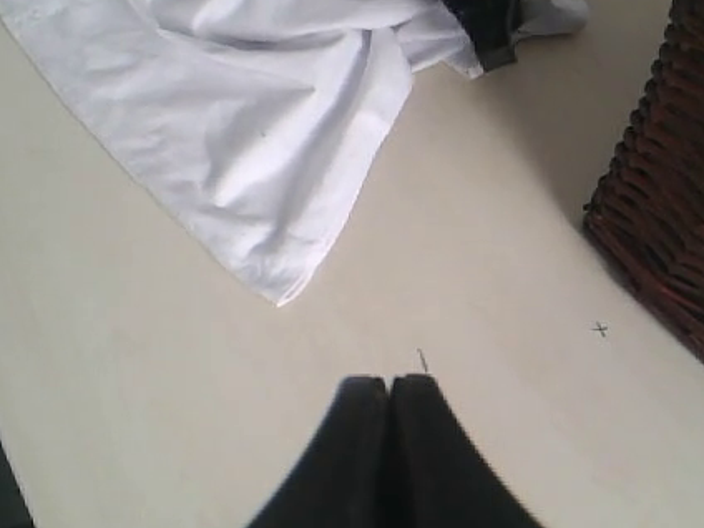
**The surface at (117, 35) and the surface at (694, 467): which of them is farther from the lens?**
The surface at (117, 35), I'd say.

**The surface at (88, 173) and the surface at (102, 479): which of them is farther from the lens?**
The surface at (88, 173), I'd say.

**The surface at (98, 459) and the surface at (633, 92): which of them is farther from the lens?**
The surface at (633, 92), I'd say.

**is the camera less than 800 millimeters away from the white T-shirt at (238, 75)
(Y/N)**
Y

